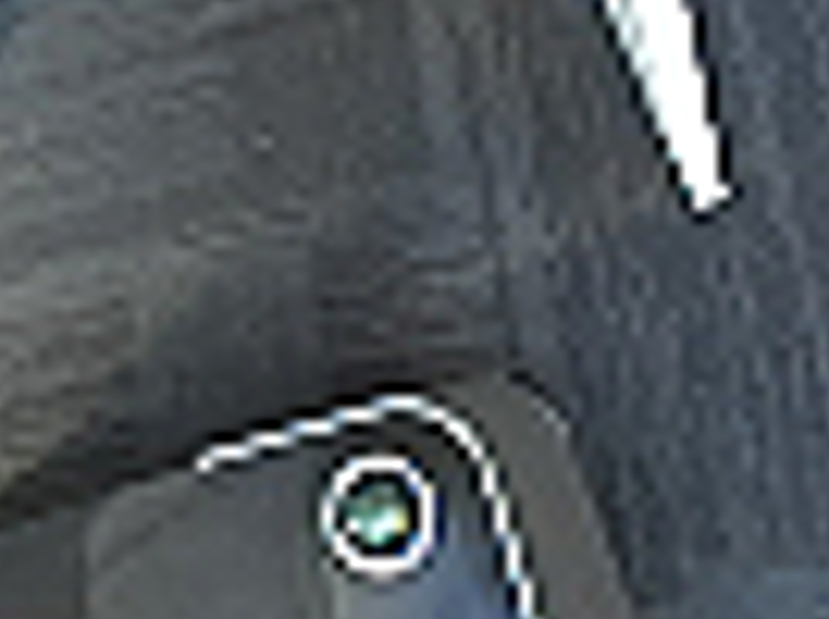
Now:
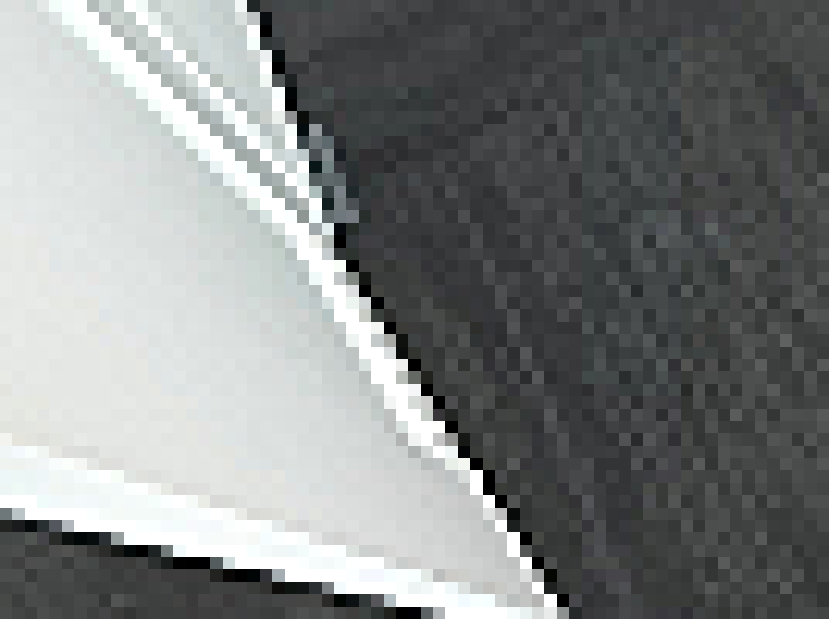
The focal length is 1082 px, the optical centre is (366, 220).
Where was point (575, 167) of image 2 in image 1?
out of view
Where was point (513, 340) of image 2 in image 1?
out of view
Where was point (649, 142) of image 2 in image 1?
out of view
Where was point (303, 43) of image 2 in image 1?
out of view
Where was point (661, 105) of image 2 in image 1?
out of view
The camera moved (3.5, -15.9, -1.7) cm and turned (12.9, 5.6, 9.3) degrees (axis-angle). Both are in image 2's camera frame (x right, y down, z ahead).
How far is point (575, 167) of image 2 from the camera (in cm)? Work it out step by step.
Same point in image 1: out of view, so can't triangulate
Depth ~ 91.7 cm
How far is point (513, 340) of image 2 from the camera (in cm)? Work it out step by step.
Same point in image 1: out of view, so can't triangulate
Depth ~ 87.6 cm
